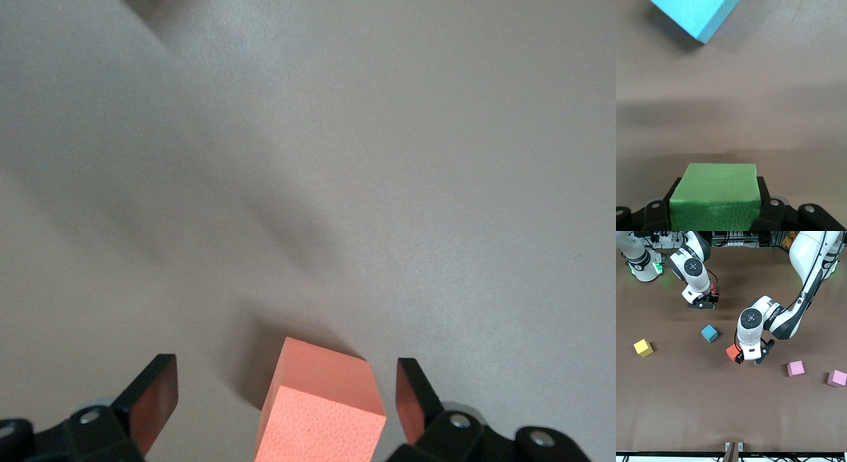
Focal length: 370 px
Which object lies further away from the lens, the spot at (346, 222) or the spot at (332, 390)? -> The spot at (346, 222)
how much deeper in the frame is the spot at (489, 309) than the orange block near (322, 409)
Round it. -> Roughly 6 centimeters
quick q: the spot at (210, 145) under 9.9 centimeters from the cam? -> No
Tell me how far into the scene the spot at (210, 77) sits, measured from the camera. Round it. -> Roughly 23 centimeters
